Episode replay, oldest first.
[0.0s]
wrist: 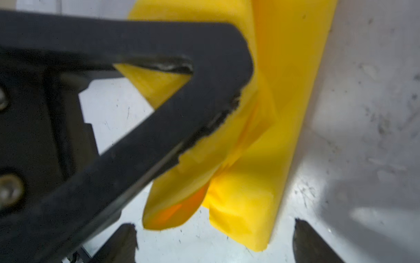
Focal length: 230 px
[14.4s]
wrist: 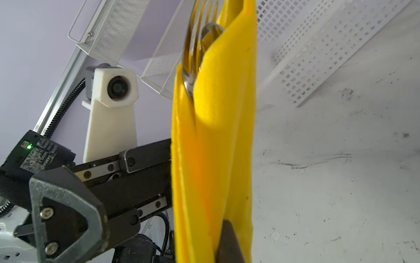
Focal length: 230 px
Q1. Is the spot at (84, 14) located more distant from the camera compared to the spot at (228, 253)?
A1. Yes.

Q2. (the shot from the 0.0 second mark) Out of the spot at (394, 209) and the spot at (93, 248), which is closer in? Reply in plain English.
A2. It looks like the spot at (394, 209) is nearer.

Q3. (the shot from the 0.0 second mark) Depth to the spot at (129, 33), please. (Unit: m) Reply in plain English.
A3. Somewhere near 0.057 metres.

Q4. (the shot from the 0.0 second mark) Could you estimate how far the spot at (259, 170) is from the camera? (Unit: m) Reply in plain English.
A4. Somewhere near 0.113 metres.

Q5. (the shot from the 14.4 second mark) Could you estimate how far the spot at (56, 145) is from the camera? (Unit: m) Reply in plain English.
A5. About 0.255 metres.

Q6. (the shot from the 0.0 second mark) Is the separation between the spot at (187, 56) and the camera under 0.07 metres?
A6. Yes.

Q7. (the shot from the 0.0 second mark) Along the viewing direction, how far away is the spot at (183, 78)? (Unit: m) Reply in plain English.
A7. Roughly 0.063 metres.

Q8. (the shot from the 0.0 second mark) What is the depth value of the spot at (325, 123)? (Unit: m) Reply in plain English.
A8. 0.095 metres, roughly.

